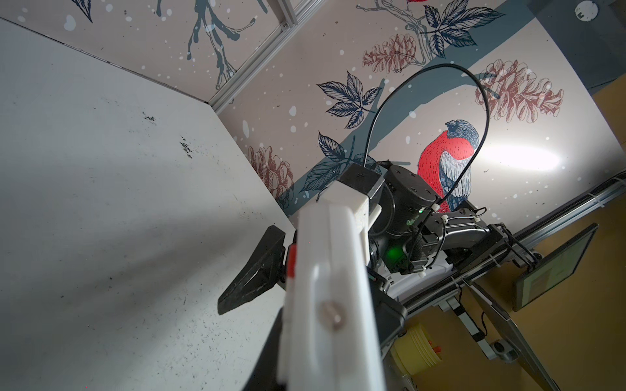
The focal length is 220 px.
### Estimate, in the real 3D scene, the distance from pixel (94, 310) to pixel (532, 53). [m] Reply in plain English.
From pixel (94, 310) to pixel (532, 53) it is 1.075 metres.

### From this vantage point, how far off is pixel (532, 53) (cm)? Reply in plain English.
Pixel (532, 53) sits 63.4 centimetres from the camera.

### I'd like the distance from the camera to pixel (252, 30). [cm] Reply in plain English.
Relative to the camera, pixel (252, 30) sits at a depth of 72.8 centimetres.

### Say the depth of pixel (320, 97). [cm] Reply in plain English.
Along the camera's viewing axis, pixel (320, 97) is 79.3 centimetres out.

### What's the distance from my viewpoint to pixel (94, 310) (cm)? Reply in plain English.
The distance from the camera to pixel (94, 310) is 23.3 centimetres.

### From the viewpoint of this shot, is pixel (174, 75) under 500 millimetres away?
no

